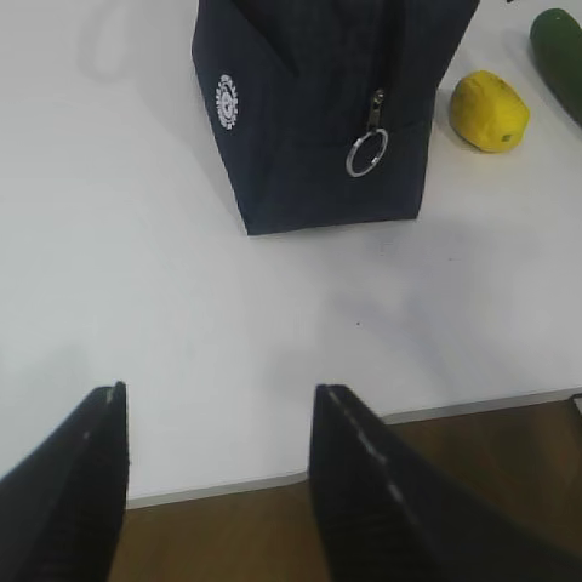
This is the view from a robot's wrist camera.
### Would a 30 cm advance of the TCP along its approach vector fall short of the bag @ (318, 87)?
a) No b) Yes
a) No

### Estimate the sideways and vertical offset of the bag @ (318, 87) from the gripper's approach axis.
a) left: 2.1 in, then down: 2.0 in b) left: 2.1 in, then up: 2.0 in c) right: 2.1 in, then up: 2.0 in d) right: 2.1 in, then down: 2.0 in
c) right: 2.1 in, then up: 2.0 in

